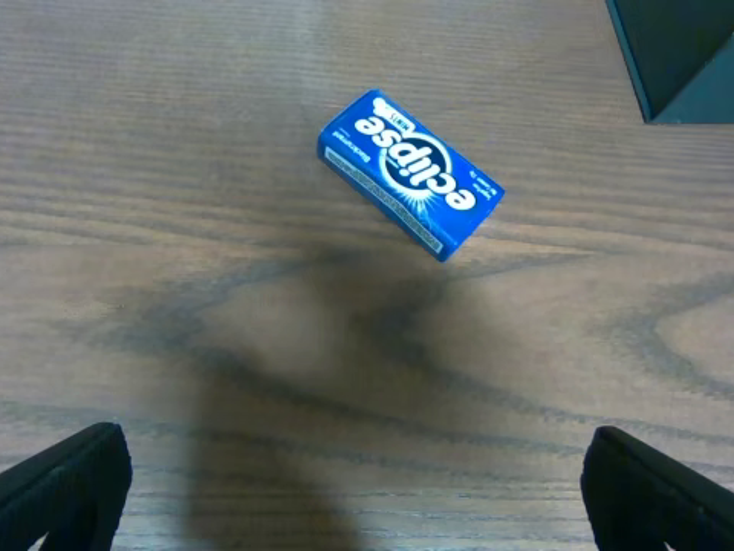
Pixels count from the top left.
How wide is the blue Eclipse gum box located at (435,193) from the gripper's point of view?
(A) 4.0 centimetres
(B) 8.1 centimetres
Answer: (A) 4.0 centimetres
